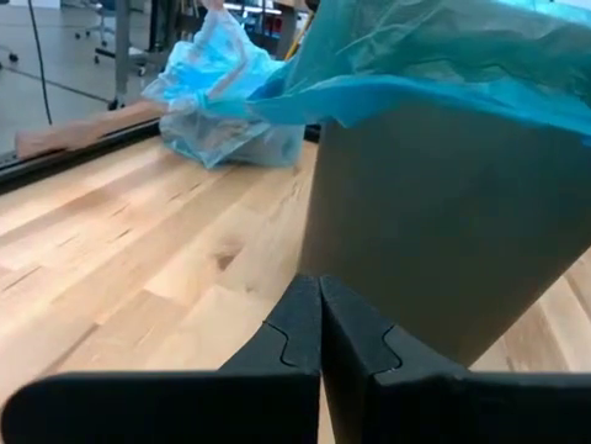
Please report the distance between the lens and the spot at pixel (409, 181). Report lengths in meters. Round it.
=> 0.22 m
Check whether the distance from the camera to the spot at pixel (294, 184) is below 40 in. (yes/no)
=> Yes
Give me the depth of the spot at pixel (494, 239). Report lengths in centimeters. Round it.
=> 22 cm
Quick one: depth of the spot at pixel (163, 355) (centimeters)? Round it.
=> 26 cm
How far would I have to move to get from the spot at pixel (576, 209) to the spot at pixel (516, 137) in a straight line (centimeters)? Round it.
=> 5 cm
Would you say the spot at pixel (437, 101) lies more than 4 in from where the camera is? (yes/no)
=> Yes
